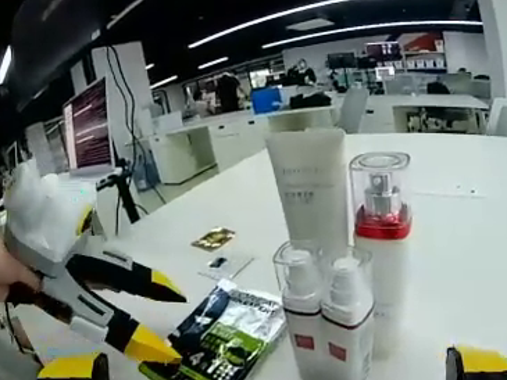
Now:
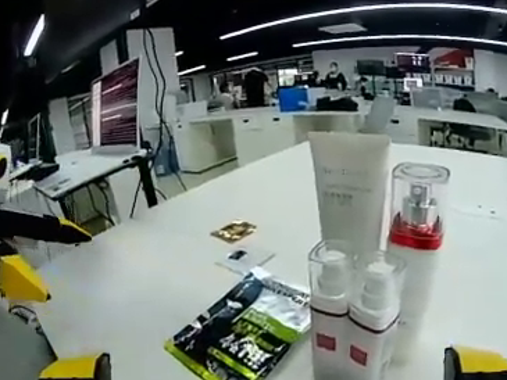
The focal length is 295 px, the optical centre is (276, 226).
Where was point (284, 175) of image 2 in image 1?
[259, 177]
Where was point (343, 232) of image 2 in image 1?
[309, 230]
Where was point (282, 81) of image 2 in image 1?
[255, 83]
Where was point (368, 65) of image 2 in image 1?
[339, 58]
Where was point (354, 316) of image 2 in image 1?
[327, 314]
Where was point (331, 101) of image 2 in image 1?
[304, 98]
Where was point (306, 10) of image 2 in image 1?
[272, 10]
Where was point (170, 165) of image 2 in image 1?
[148, 180]
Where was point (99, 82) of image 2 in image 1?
[69, 105]
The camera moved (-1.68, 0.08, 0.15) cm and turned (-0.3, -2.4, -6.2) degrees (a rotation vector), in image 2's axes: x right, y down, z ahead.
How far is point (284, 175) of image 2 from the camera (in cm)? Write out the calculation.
In image 1: (259, 177)
Lens distortion: small
Without the rotation = (259, 177) rotated by (0.3, 2.4, 6.2) degrees = (277, 175)
Disparity in x = 277 - 284 = -7 px, too small to triangulate
Estimated depth ≈ 78.5 cm
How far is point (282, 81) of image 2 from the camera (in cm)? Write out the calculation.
In image 1: (255, 83)
Lens distortion: too large to triangulate
Estimated depth ≈ 544.5 cm
